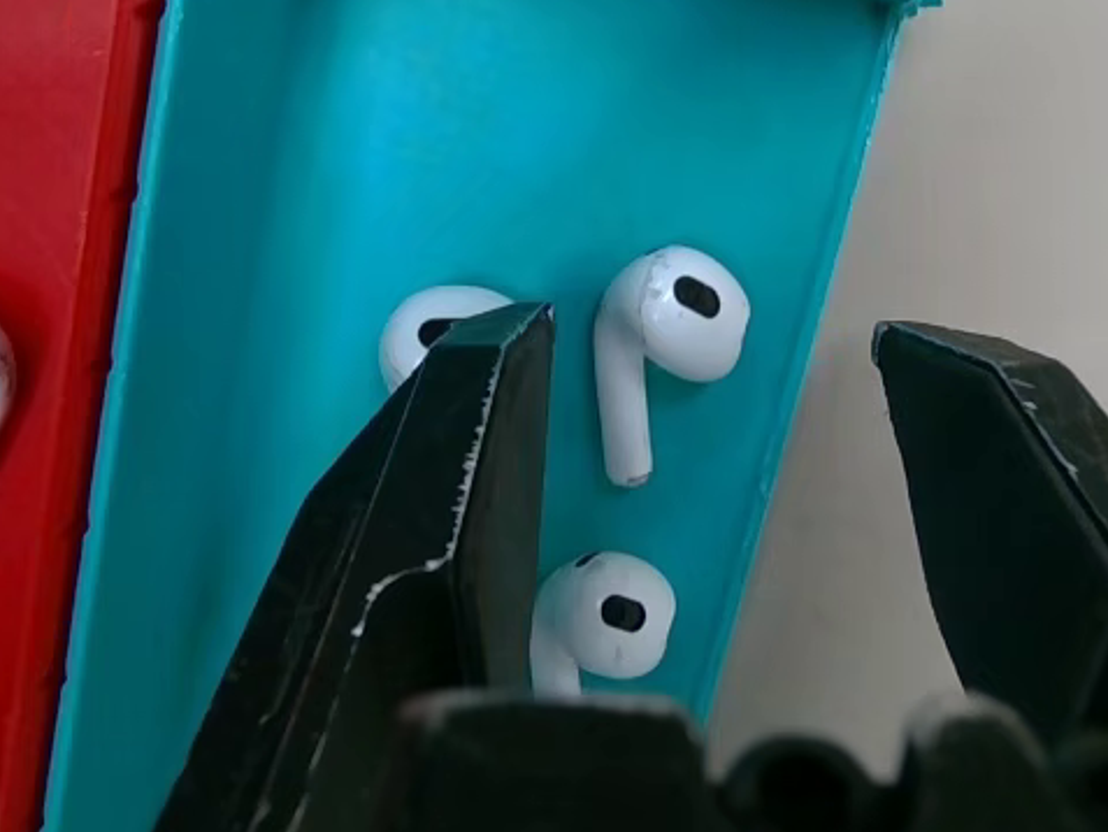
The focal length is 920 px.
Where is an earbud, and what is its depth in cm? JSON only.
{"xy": [607, 610], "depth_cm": 11.3}
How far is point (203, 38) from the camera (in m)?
0.08
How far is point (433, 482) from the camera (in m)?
0.07
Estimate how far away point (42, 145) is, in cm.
10.7
